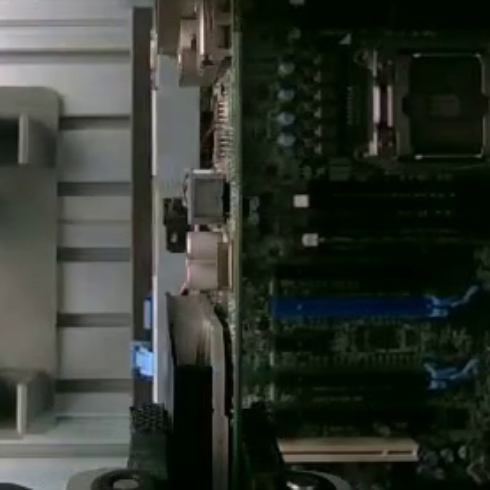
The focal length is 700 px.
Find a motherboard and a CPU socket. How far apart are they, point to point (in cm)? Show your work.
Motherboard: pixel (448, 130), depth ≈ 40.0 cm
CPU socket: pixel (444, 94), depth ≈ 40.0 cm
Gap across the image ≈ 2.1 cm
Depth gap = 40.0 − 40.0 = 0.0 cm
Distance = √(gap across the image² + depth gap²) = √(2.1² + 0.0²) = 2.1 cm
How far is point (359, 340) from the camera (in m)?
0.40
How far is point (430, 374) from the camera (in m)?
0.40
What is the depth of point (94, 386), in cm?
42.3
